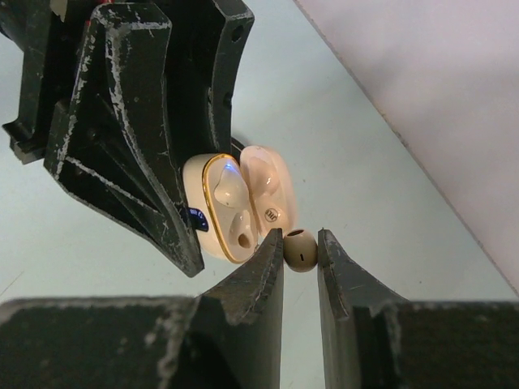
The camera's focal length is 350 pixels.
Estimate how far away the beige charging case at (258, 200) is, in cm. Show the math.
True span: about 4.3 cm
Opposite edges: (203, 212), (293, 193)
Apparent span = sqrt((293 - 203)^2 + (212 - 193)^2) = 92 px
Depth = focal length * true span / apparent span = 350 * 4.3 / 92 = 16.4 cm
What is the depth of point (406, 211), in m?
0.675
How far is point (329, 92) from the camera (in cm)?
68.6
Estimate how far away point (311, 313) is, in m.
0.528
